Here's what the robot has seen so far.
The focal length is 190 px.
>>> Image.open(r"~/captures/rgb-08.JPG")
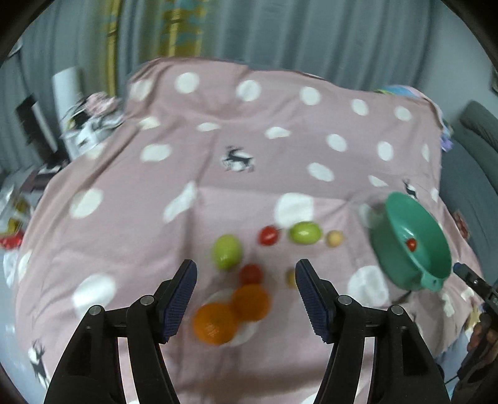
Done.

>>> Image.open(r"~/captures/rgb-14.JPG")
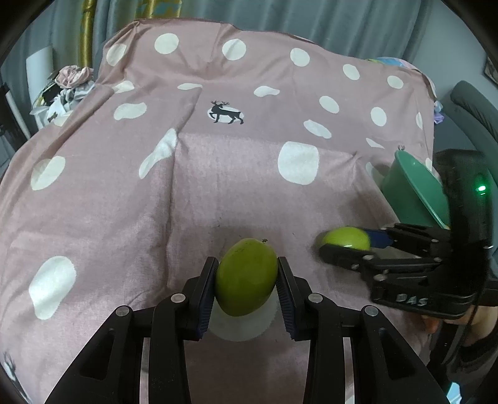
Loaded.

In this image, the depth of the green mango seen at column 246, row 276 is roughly 9 centimeters.
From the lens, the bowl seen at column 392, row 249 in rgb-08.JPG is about 23 centimeters away.
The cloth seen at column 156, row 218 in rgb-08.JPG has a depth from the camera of 27 centimeters.
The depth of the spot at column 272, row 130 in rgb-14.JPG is 32 centimeters.
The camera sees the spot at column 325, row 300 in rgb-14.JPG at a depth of 7 centimeters.
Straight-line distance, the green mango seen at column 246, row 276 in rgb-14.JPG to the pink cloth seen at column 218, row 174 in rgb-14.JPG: 15 centimeters.
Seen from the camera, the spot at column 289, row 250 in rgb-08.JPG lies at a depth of 27 centimeters.
